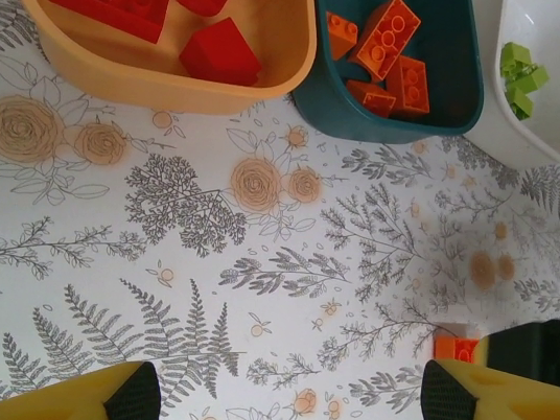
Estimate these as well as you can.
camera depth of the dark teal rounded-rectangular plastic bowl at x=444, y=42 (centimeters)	37
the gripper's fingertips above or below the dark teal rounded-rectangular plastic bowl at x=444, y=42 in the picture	below
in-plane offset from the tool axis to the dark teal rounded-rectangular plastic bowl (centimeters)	right 15, up 7
